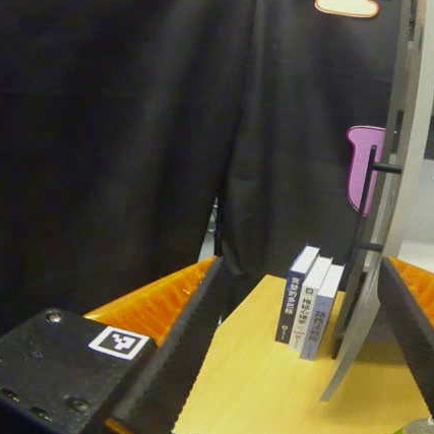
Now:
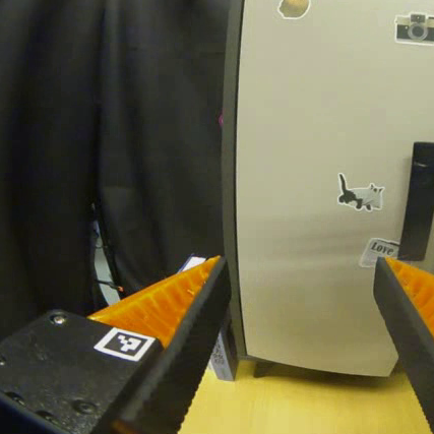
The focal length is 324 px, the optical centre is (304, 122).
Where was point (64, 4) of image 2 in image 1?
[221, 15]
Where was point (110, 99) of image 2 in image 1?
[250, 103]
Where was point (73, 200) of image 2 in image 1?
[205, 187]
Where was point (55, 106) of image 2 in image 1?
[206, 103]
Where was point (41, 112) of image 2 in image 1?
[195, 107]
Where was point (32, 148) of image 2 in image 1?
[182, 138]
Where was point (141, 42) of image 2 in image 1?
[284, 57]
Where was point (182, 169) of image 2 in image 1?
[306, 171]
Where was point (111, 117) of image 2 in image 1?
[249, 119]
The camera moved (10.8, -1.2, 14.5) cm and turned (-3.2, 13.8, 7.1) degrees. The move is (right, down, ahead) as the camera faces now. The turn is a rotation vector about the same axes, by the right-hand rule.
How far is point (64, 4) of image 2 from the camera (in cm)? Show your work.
Same point in image 1: (221, 15)
Lens distortion: too large to triangulate
Estimated depth ≈ 53.4 cm
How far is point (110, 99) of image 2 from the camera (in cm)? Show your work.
Same point in image 1: (250, 103)
Lens distortion: too large to triangulate
Estimated depth ≈ 71.1 cm
